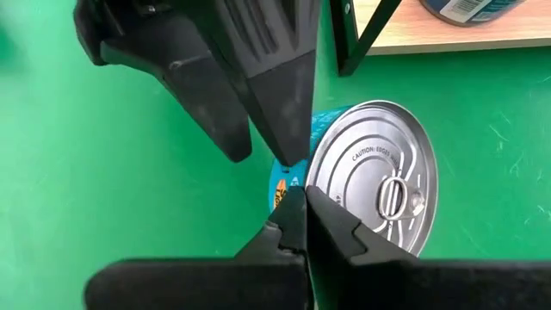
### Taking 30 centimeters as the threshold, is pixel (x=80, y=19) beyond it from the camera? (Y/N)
N

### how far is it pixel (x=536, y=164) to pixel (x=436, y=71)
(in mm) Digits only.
110

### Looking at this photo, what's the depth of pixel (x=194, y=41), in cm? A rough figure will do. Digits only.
12

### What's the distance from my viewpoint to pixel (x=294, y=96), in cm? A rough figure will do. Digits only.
8

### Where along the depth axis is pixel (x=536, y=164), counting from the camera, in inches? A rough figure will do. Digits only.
9

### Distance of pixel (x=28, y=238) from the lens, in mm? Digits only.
191

